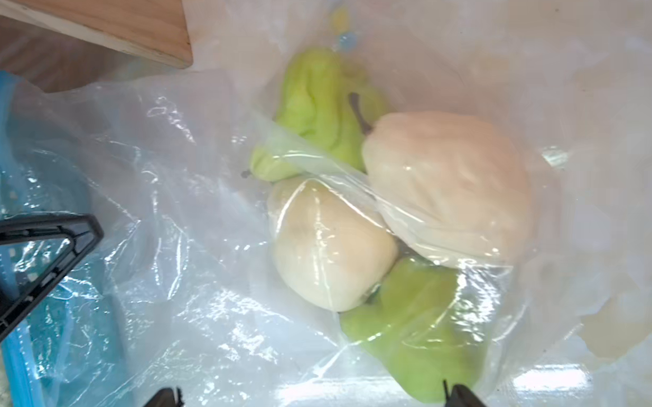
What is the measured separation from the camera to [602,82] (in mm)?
197

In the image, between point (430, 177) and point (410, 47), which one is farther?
point (410, 47)

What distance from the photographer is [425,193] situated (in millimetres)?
166

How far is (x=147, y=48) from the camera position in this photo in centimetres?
24.3

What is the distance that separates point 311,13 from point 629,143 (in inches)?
7.93

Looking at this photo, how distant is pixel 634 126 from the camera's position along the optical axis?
19.4 centimetres

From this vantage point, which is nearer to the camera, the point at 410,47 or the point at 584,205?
the point at 584,205

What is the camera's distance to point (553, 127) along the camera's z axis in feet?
0.677

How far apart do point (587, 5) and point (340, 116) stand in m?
0.142

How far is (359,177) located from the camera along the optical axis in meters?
0.184

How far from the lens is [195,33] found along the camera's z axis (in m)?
0.284

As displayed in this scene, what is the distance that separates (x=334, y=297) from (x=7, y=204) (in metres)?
0.210

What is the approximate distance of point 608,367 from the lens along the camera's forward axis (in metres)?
0.206

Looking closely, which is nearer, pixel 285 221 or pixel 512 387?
pixel 285 221

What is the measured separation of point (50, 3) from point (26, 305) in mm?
156

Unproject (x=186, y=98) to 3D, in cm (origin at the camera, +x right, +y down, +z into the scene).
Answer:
(-11.8, -8.2, 29.3)

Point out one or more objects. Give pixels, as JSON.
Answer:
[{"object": "clear zip-top bag", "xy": [183, 229]}]

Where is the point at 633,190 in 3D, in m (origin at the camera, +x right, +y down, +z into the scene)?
(0.162, -0.006, 0.196)
